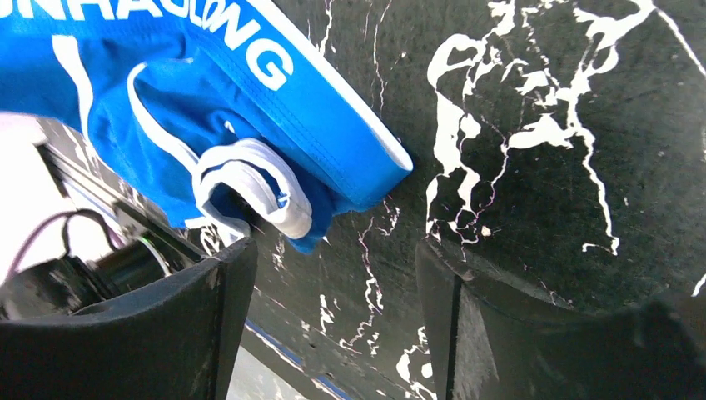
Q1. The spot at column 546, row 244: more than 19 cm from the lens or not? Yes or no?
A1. no

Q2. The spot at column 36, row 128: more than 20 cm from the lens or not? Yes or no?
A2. yes

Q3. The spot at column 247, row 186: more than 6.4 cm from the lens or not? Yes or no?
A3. yes

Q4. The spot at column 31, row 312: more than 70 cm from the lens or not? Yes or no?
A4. no

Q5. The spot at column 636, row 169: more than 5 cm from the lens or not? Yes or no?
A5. yes

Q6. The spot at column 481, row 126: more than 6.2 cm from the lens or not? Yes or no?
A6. yes

